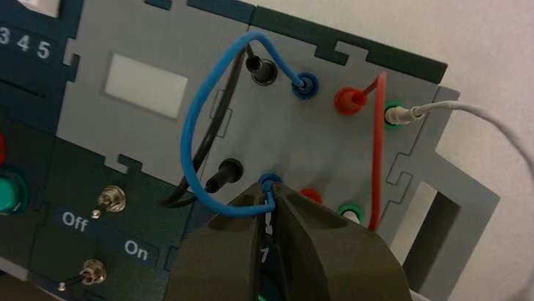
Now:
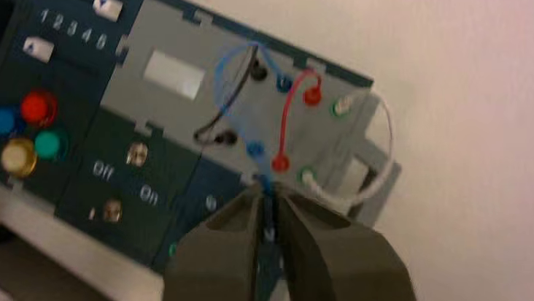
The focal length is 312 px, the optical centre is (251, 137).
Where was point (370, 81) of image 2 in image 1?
[441, 66]
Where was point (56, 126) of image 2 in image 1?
[7, 170]
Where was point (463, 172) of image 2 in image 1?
out of view
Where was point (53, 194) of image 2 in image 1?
[21, 253]
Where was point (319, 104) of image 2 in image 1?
[360, 111]
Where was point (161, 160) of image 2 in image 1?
[145, 205]
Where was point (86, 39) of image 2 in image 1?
[23, 49]
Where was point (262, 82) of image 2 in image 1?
[272, 87]
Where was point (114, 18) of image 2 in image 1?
[53, 15]
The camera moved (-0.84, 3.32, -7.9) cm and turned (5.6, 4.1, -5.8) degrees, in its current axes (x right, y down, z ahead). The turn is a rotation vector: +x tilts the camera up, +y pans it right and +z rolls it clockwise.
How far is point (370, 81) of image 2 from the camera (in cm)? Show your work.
In image 1: (441, 66)
Lens distortion: small
Corrected for the turn = (441, 66) rotated by (-5.6, -4.1, 5.8) degrees = (414, 117)
Disparity in x = 414 - 370 = 44 px
Pixels from centre = 414 - 251 = 163 px
Depth = (focal length × move right - pixels from centre × move ahead) / disparity = (312 × (-0.84) - 163 × (-7.9)) / 44 = (-262.08 - (-1287.7)) / 44 = 1025.62 / 44 = 23.3 cm
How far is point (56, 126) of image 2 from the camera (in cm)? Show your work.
In image 1: (7, 170)
Lens distortion: small
Corrected for the turn = (7, 170) rotated by (-5.6, -4.1, 5.8) degrees = (-38, 176)
Disparity in x = -38 - 56 = -94 px
Pixels from centre = -38 - 251 = -289 px
Depth = (focal length × move right - pixels from centre × move ahead) / disparity = (312 × (-0.84) - (-289) × (-7.9)) / (-94) = (-262.08 - 2283.1) / (-94) = -2545.18 / (-94) = 27.1 cm
